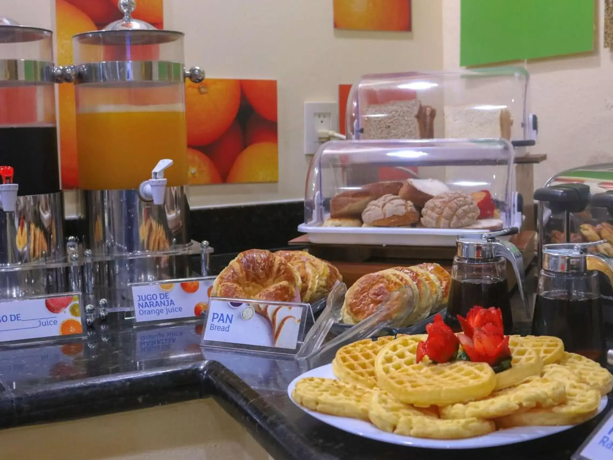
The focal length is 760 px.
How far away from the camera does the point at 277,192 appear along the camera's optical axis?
181 cm

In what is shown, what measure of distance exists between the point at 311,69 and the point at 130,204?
27.7 inches

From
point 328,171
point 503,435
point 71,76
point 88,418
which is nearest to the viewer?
point 503,435

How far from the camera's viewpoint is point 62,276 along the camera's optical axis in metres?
1.27

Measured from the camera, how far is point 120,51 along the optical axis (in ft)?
4.27

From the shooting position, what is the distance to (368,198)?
147cm

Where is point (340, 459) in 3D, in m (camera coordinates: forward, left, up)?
(0.75, -0.03, -0.23)

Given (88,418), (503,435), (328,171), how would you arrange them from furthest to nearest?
1. (328,171)
2. (88,418)
3. (503,435)

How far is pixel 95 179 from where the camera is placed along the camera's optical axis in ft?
4.28

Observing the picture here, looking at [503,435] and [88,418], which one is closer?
[503,435]

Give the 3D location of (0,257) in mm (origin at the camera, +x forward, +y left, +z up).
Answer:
(1198, 485, -43)

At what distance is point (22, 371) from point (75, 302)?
0.56ft

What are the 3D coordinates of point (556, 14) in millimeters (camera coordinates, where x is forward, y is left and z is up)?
(1631, -534, 460)

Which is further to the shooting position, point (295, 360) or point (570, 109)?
point (570, 109)

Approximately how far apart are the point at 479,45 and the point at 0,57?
1.13 m

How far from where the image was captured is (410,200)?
4.68ft

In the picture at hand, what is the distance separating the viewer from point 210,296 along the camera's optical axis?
1.18 meters

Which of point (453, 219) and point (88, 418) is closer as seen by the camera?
point (88, 418)

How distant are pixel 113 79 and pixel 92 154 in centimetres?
14

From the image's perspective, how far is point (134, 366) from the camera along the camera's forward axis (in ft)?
3.44

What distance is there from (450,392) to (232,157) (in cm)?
110

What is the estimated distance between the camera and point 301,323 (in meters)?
1.09

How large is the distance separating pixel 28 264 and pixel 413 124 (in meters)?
0.88
